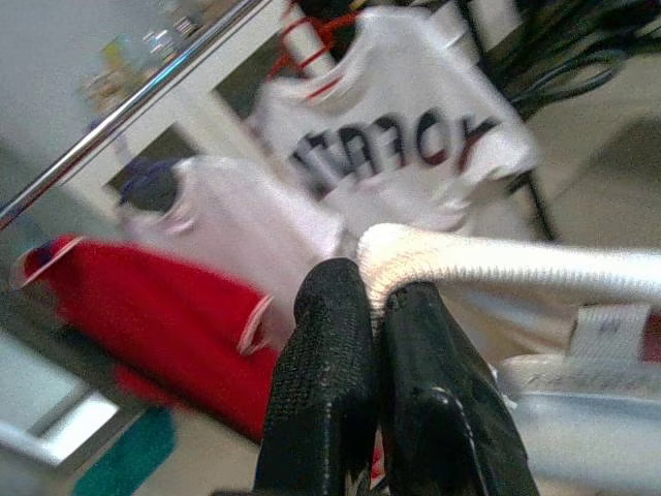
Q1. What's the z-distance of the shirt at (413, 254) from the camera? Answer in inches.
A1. ~3 inches

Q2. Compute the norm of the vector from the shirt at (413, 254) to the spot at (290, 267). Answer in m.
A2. ~0.56 meters

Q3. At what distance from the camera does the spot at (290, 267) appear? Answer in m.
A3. ~0.64 meters

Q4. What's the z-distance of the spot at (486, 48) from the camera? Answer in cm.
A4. ~80 centimeters

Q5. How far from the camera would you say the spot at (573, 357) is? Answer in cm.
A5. ~10 centimeters

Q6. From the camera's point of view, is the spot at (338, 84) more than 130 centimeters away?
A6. No

